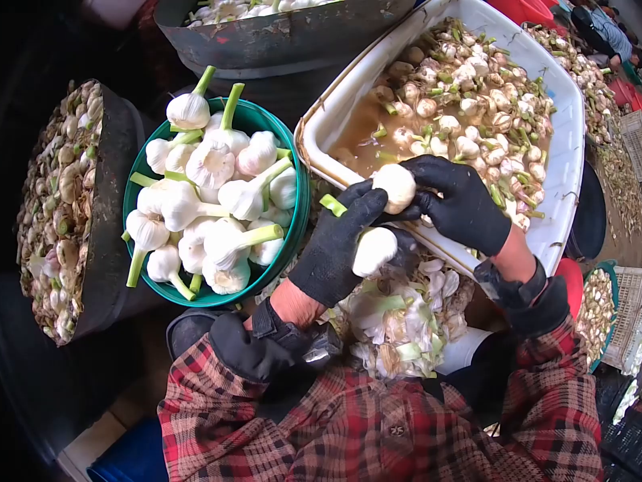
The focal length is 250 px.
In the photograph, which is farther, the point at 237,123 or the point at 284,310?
the point at 237,123

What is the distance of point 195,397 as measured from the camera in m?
0.187

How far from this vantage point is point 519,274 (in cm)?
18.9

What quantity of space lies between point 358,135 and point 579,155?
1.740 ft

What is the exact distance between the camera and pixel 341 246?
20.7 centimetres

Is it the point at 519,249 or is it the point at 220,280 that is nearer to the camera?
the point at 519,249

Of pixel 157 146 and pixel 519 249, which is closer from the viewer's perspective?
pixel 519 249

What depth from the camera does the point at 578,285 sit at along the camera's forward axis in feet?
1.351

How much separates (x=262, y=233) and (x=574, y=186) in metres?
0.594

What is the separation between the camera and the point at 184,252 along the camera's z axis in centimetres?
31.7

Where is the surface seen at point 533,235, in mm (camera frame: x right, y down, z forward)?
(436, -16, 372)

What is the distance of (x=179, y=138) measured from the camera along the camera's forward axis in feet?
1.071

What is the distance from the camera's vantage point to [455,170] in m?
0.199

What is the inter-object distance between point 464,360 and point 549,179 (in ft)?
1.538

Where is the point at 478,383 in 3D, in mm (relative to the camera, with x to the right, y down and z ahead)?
(270, 254, 315)

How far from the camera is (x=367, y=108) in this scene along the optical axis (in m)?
0.422

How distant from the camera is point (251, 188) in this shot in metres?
0.272

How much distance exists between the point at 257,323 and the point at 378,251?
0.131m

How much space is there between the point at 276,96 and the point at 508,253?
1.790 ft

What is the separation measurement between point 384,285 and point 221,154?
343 millimetres

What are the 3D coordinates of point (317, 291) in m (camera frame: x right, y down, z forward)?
(-0.004, 0.045, 0.219)
